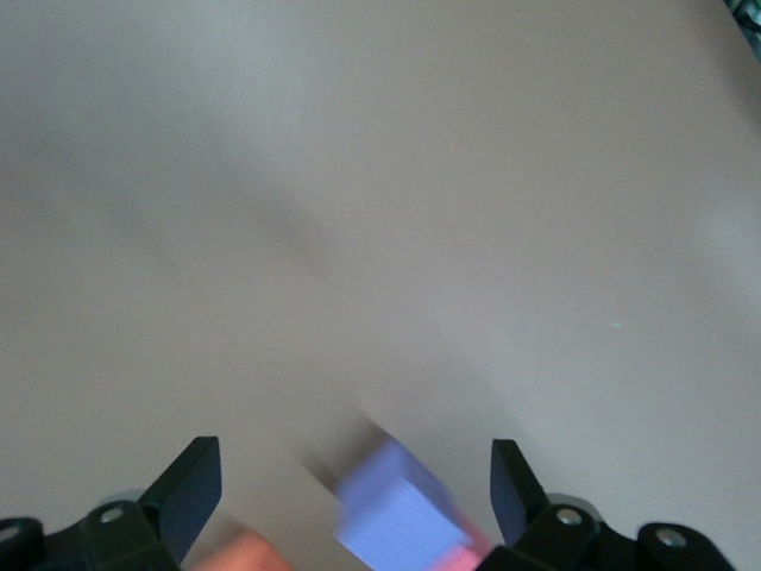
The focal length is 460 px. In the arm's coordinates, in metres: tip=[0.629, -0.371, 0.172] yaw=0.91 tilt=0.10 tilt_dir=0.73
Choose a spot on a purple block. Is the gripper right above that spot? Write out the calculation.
Purple block: at (400, 520)
Going straight down, the gripper lands at: (348, 350)
Error right in the picture ≈ 0.030 m
Error up in the picture ≈ -0.102 m
Picture right, in the arm's axes = (cos(yaw), sin(yaw)) = (cos(0.91), sin(0.91)) = (0.614, 0.790)
Picture up, in the arm's axes = (-sin(yaw), cos(yaw)) = (-0.790, 0.614)
Move = error right · picture right + error up · picture up = 0.030 · (0.614, 0.790) + (-0.102) · (-0.790, 0.614) = (0.099, -0.039) m
Goal = tip + move = (0.629, -0.371) + (0.099, -0.039) = (0.728, -0.410) m
Distance to move = √(0.099² + (-0.039)²) = 0.106 m
Lined up (within 0.02 m)? 0.106 ≥ 0.02, so no
